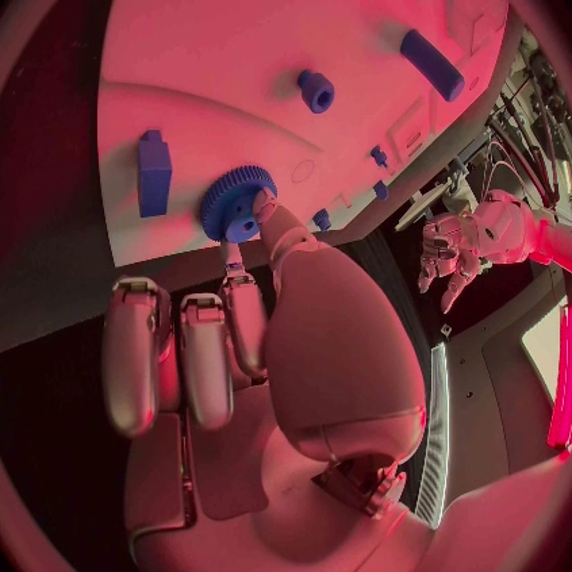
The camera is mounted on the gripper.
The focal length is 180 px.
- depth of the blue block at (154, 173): 5.1 centimetres.
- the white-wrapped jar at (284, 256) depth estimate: No white-wrapped jar visible.
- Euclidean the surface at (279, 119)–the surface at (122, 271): 14.7 centimetres.
